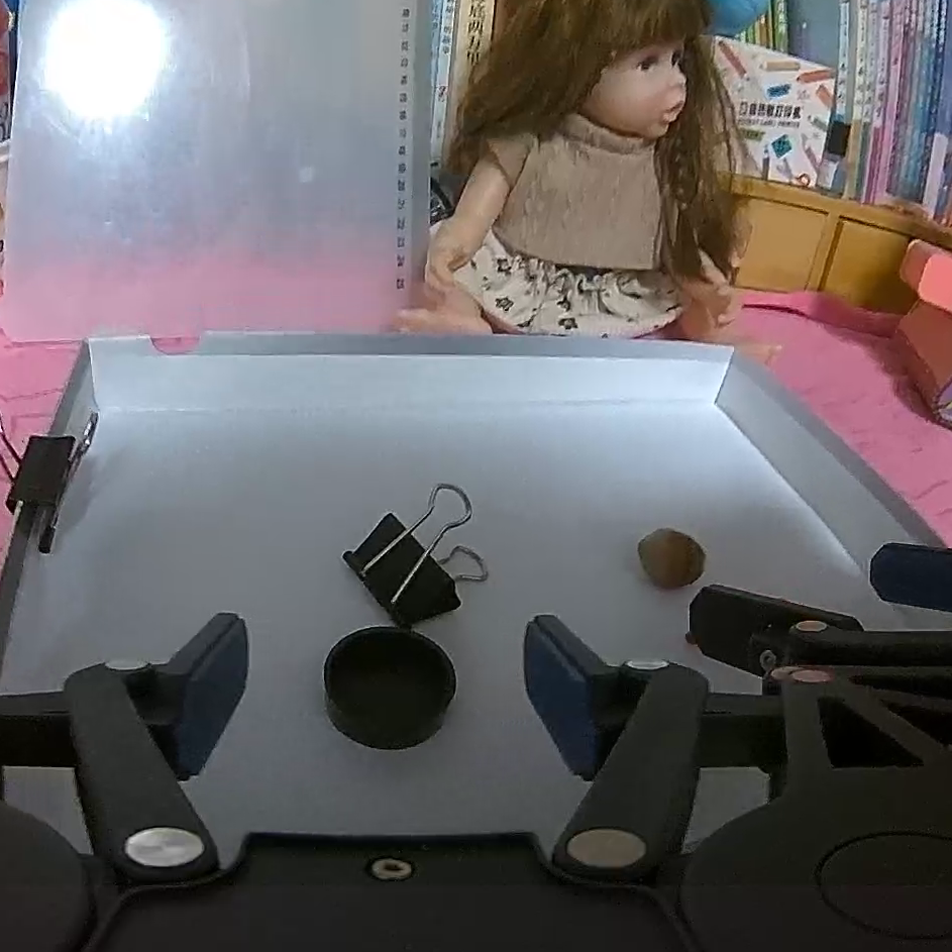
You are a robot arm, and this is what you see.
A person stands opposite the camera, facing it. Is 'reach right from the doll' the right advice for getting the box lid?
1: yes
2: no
1: yes
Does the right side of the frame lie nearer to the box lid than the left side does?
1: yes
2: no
2: no
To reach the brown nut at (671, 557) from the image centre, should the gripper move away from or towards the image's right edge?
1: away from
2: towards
2: towards
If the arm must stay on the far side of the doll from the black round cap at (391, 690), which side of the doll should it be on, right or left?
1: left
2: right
2: right
